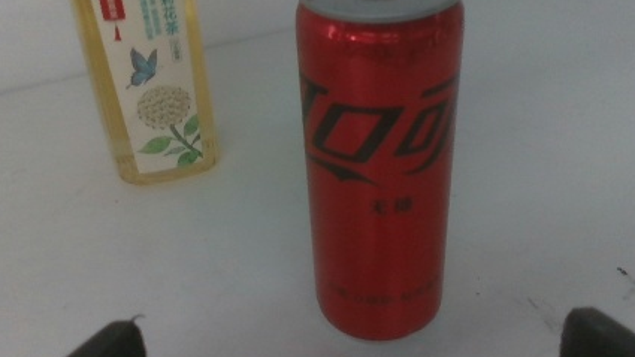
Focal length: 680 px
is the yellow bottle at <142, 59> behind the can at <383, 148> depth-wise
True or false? True.
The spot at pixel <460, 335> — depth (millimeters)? It's roughly 287 millimeters from the lens.
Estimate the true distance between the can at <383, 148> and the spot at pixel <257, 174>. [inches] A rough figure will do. The distance is about 7 inches.
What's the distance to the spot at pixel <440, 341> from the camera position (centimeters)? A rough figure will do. Somewhere near 29 centimeters.
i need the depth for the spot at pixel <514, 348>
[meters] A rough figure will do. It's about 0.28 meters away.
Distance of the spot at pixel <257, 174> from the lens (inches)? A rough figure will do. Roughly 16 inches.
